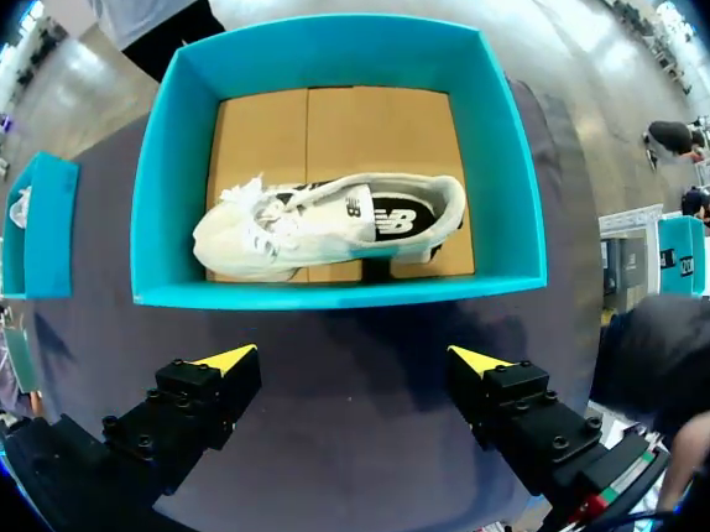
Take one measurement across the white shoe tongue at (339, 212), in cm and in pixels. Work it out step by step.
Actual size ~ 5.9 cm
Edges: (303, 212), (372, 212)
Size in pixels = 372 - 303 = 69 px
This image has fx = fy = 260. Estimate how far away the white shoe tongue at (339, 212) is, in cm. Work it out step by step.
Depth = focal length * actual size / size in pixels = 260 * 5.9 / 69 = 22.2 cm
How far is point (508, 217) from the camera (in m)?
0.228
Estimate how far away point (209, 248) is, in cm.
24.6
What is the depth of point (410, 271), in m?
0.314
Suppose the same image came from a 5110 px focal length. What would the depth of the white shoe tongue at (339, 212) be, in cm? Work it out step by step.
Depth = focal length * actual size / size in pixels = 5110 * 5.9 / 69 = 436.9 cm
